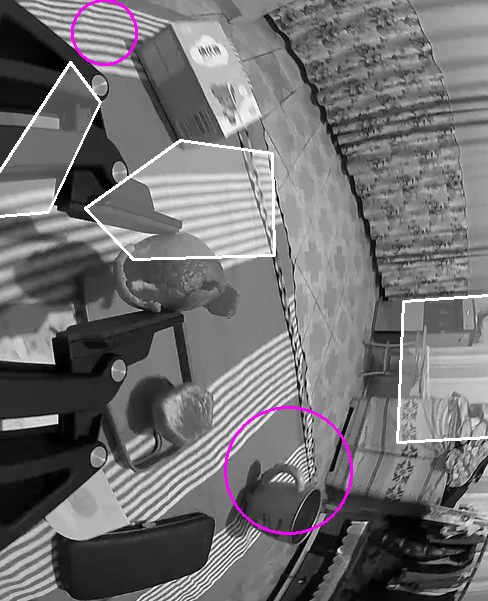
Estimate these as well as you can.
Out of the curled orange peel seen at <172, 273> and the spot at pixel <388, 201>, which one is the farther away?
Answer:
the spot at pixel <388, 201>
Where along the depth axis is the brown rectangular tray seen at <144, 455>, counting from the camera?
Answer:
about 0.19 m
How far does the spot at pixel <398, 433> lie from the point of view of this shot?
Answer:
about 1.70 m
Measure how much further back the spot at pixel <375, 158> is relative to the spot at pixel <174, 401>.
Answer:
about 1.68 m
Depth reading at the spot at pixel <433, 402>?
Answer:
about 1.71 m
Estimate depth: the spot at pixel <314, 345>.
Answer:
about 1.52 m
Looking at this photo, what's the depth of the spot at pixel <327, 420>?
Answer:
about 1.71 m
